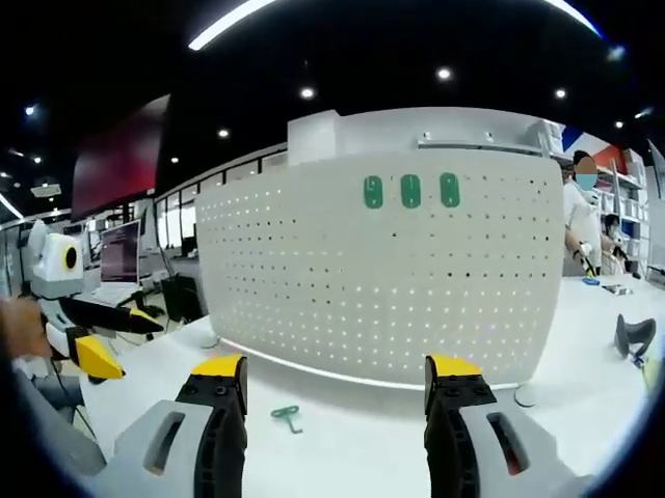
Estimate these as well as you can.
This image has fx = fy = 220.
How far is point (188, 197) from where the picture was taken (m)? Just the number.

4.74

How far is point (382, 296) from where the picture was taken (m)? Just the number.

0.31

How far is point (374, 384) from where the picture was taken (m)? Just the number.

0.33

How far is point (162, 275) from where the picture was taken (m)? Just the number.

3.86

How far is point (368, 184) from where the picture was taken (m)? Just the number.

0.29

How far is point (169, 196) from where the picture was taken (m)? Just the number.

4.99

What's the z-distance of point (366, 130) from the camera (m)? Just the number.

2.55

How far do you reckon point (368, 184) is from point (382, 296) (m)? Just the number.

0.16

